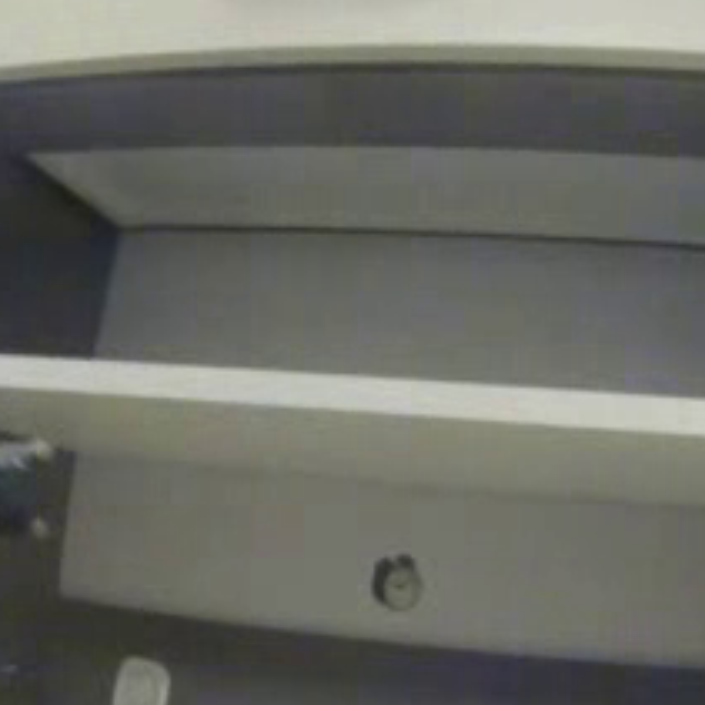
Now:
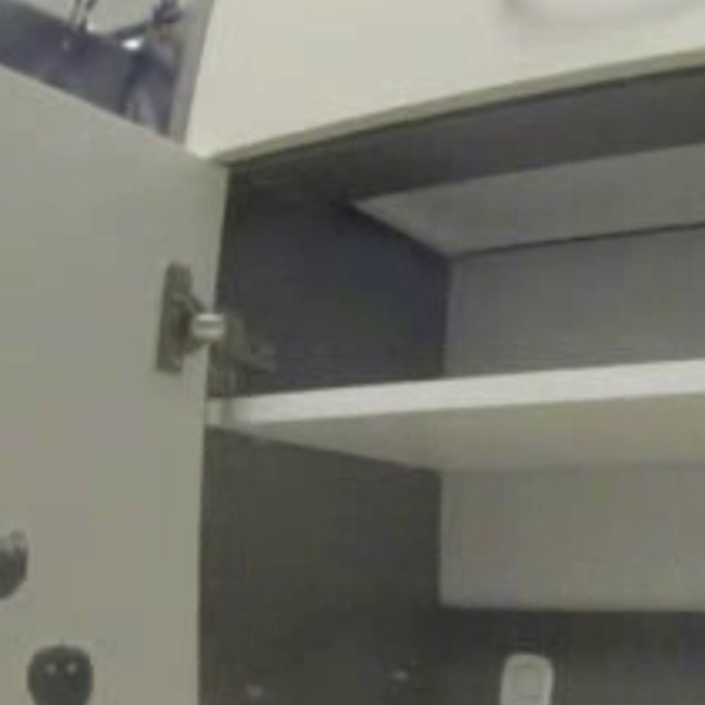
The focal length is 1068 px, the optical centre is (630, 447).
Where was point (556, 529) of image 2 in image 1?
[186, 531]
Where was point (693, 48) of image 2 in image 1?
[412, 43]
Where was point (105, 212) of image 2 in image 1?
out of view
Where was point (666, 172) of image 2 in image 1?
[357, 170]
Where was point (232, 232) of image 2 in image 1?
out of view
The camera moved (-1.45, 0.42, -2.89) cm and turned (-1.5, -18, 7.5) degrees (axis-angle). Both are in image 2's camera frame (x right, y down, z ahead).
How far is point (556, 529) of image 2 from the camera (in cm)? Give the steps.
Same point in image 1: (186, 531)
Lens distortion: too large to triangulate
Depth by eye ~ 79.8 cm
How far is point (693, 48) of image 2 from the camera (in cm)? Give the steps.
Same point in image 1: (412, 43)
Lens distortion: too large to triangulate
Depth by eye ~ 43.4 cm
